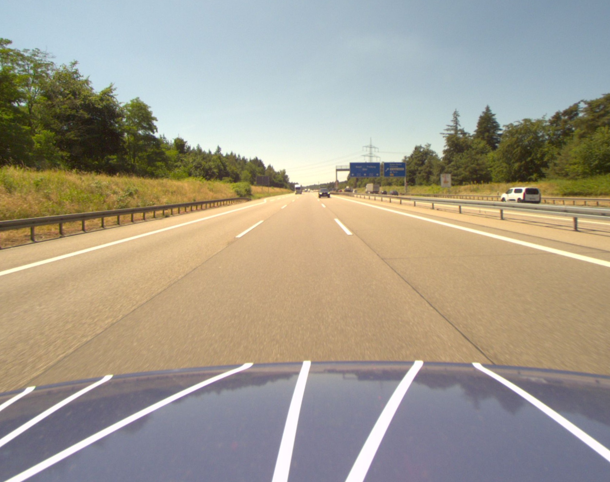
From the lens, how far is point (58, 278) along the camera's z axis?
7012 millimetres

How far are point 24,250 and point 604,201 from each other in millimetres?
40050

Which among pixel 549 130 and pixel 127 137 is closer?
pixel 127 137

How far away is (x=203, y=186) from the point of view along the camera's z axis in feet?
138

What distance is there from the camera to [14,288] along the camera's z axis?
21.1 ft

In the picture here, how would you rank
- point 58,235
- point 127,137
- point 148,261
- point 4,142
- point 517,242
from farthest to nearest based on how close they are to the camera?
point 127,137, point 4,142, point 58,235, point 517,242, point 148,261

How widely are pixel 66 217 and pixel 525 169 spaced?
7527cm

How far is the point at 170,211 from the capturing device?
980 inches

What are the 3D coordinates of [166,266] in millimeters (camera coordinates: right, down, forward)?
(-3199, 542, 7830)

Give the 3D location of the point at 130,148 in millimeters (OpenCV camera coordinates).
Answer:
(-22877, -12175, 42397)

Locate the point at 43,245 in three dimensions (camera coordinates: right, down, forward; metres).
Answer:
(-9.26, 0.09, 11.91)

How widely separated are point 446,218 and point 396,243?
7.87m

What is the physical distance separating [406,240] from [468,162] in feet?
252

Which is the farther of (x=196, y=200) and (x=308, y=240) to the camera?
(x=196, y=200)

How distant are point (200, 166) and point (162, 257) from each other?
63419 mm

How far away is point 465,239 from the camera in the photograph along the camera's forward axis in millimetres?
10173

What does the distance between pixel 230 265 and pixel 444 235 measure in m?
7.47

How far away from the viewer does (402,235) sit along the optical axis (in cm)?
1123

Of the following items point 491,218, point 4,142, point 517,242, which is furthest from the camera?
point 4,142

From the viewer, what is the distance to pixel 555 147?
60.4 meters

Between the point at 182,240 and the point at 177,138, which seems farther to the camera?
the point at 177,138

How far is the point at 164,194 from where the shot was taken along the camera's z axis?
30.0m

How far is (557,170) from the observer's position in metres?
55.1
